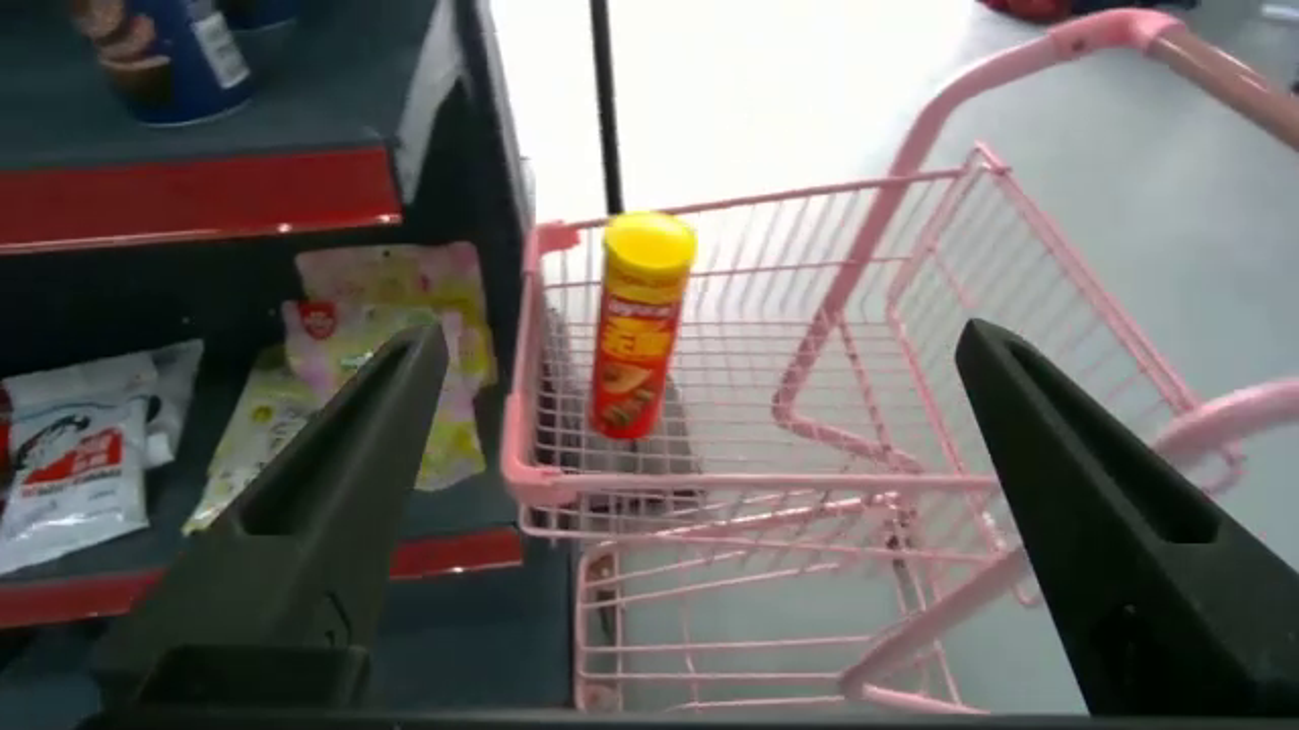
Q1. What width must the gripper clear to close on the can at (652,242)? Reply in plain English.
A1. It measures about 6.1 cm.

